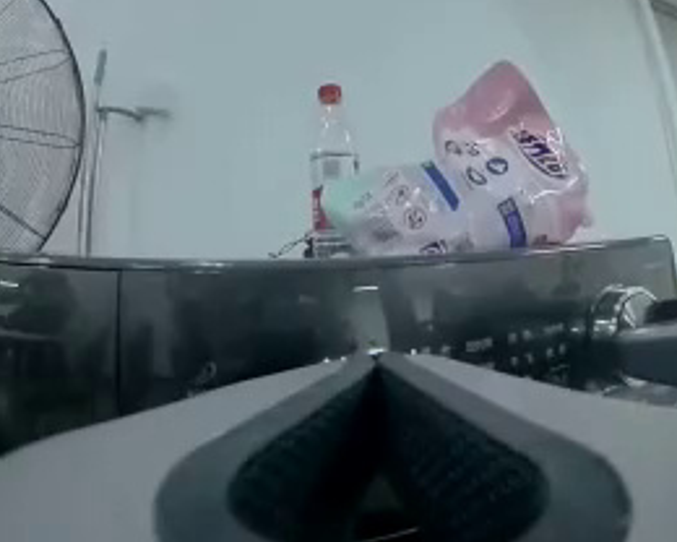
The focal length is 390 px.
The surface at (173,131) is at a depth of 86.1cm.
The surface at (636,1) is at a depth of 123.4cm.
The surface at (147,379) is at a depth of 16.9cm.
The surface at (149,9) is at a depth of 82.2cm.
The surface at (649,95) is at a depth of 125.9cm.
The surface at (300,42) is at a depth of 91.8cm.
The z-distance from the camera to the surface at (415,82) is 99.5cm.
